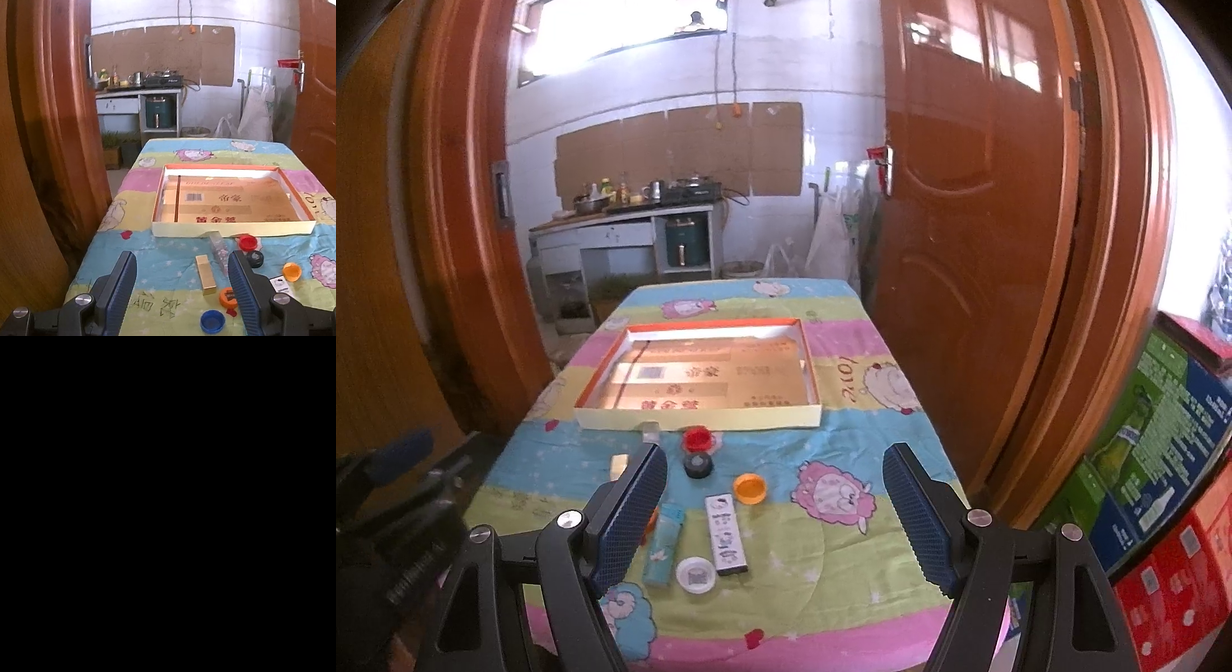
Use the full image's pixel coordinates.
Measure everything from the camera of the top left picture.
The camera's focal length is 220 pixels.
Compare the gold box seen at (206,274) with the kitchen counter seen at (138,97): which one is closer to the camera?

The gold box.

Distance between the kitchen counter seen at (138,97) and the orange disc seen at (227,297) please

Approximately 176 centimeters.

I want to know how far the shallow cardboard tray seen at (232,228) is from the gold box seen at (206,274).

Approximately 10 centimeters.

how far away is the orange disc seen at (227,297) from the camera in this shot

Approximately 24 centimeters.

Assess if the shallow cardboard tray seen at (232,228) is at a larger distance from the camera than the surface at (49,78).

Yes.

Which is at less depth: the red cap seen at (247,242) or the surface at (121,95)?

The red cap seen at (247,242).

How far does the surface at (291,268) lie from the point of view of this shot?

Approximately 27 centimeters.

